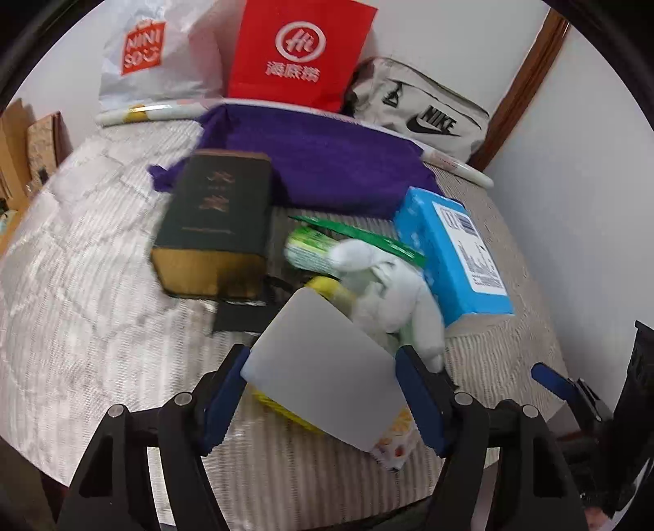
Query: From where this photo was taken, how far away is the flat white block at 323,368? Answer in a sentence.
Result: The camera is 104mm from the flat white block at 323,368.
Query: If I'm looking through this camera, how far away is the spot at pixel 152,450? Tell me briefly.
Result: 112mm, roughly.
Query: Does the green packet at 311,249 appear deeper in the image than the spot at pixel 335,203?
Result: Nope.
